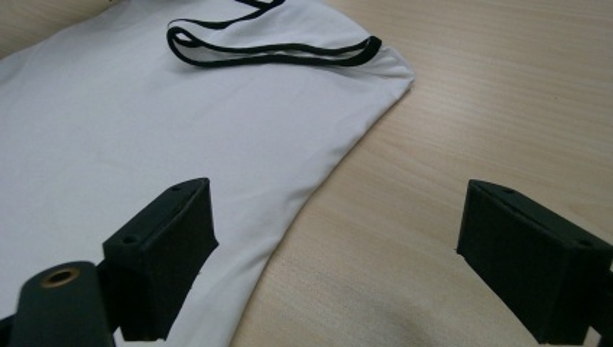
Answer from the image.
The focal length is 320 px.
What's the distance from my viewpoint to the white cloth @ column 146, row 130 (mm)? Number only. 214
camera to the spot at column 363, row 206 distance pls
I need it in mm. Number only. 165
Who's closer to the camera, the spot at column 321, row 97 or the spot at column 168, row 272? spot at column 168, row 272
